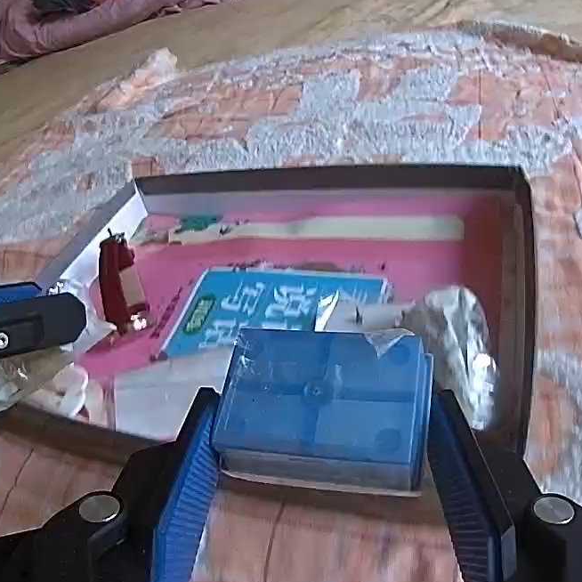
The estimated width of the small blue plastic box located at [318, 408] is 4.0 cm.
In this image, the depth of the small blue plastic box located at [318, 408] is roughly 10.2 cm.
